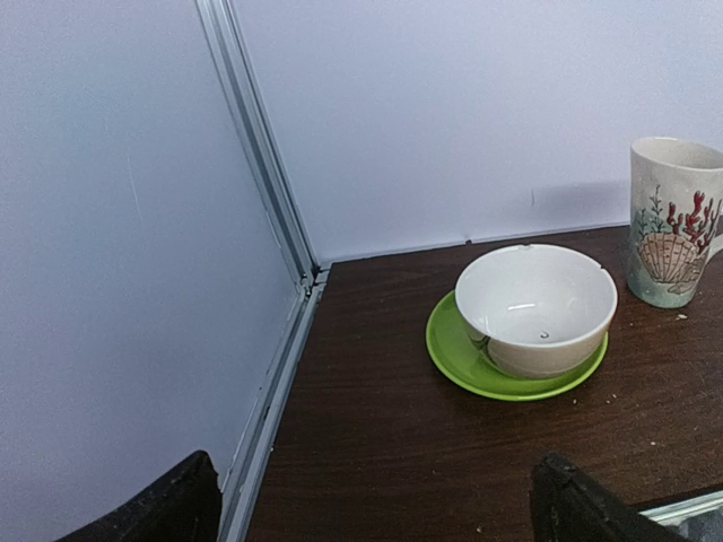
Input: In the camera's view, which way, left or right, should the shell mug be pushed to move it away from the gripper?
Output: right
Input: Which direction in the camera image, right or left, would you advise sending the gripper so it ends up nearer the shell mug?
Output: right
